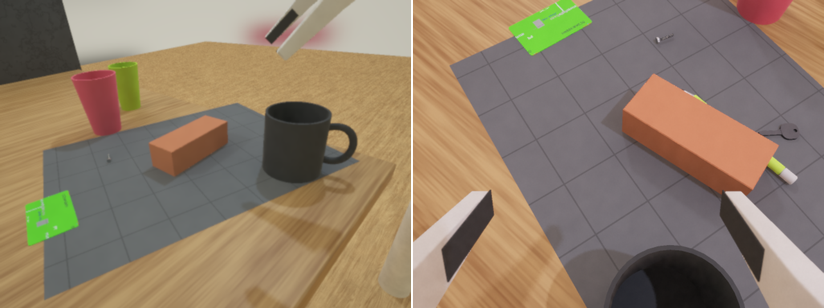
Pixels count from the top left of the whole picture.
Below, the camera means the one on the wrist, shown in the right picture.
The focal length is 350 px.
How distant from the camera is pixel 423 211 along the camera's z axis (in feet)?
1.066

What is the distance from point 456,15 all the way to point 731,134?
35.3cm

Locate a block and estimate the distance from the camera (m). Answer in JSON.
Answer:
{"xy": [697, 137], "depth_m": 0.312}

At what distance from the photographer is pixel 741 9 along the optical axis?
1.403ft

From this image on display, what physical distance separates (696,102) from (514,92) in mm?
193

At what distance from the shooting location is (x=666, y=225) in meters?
0.322

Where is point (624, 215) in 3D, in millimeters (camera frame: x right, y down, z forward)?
(6, 57, 325)

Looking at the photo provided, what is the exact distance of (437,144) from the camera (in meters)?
0.354

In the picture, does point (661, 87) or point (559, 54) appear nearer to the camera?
point (661, 87)

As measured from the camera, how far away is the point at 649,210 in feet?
1.073

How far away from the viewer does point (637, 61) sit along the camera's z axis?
40.1 cm

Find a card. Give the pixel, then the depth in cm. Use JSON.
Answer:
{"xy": [549, 25], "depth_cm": 42.1}

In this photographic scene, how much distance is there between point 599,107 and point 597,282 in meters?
0.175

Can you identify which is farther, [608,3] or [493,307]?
[608,3]

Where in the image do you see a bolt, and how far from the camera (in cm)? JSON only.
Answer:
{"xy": [660, 39], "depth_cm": 40.9}

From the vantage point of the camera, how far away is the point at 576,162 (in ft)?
1.138

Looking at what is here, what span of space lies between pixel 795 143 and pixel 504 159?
0.293 m

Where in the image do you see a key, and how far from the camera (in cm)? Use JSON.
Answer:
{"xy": [783, 131], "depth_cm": 36.0}

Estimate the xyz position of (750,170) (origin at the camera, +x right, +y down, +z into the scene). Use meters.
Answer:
(0.112, 0.014, 0.299)

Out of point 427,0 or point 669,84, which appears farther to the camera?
point 427,0

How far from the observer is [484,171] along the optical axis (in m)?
0.342
